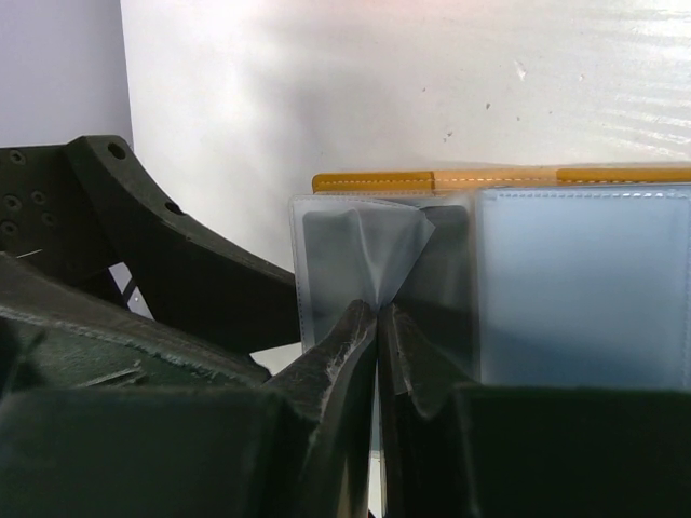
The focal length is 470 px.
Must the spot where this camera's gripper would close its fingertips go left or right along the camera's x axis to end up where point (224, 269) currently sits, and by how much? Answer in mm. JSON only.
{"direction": "left", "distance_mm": 54}

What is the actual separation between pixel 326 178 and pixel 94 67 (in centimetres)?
44.6

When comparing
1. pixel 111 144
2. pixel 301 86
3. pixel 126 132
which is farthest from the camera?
pixel 126 132

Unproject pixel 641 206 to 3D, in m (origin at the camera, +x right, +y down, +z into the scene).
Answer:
(0.065, -0.011, 0.096)

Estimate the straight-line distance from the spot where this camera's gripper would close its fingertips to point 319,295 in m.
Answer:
0.022

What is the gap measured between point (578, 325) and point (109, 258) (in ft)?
0.551

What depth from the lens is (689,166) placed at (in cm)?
9.5

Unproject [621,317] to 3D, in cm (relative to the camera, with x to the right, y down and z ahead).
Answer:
(6.4, 1.4, 10.2)

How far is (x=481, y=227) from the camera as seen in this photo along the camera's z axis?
13.1 cm

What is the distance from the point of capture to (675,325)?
9.3 cm

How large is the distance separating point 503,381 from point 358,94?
0.401 feet

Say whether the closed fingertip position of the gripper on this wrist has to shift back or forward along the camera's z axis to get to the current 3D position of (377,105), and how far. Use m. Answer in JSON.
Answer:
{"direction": "forward", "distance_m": 0.029}

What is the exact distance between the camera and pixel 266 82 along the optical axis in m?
0.249

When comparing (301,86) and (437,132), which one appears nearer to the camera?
(437,132)

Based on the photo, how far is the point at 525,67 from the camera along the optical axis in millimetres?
124

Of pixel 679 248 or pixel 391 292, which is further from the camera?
pixel 391 292

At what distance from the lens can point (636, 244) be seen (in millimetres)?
98

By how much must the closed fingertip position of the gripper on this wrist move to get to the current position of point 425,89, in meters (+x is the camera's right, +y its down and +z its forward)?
(0.017, -0.075, 0.007)

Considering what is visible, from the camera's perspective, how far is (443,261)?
14.1 centimetres

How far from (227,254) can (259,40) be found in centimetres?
13.3

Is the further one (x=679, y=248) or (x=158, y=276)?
(x=158, y=276)

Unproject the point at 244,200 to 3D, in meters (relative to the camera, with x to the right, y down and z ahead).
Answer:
(-0.063, -0.037, 0.300)

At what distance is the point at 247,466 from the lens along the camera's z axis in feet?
0.112

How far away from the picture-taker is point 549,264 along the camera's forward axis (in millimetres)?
115

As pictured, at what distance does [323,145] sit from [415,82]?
0.066 meters

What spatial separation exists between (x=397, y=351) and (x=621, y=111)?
0.255 feet

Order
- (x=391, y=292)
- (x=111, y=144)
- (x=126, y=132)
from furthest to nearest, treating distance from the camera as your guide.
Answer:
(x=126, y=132) → (x=111, y=144) → (x=391, y=292)
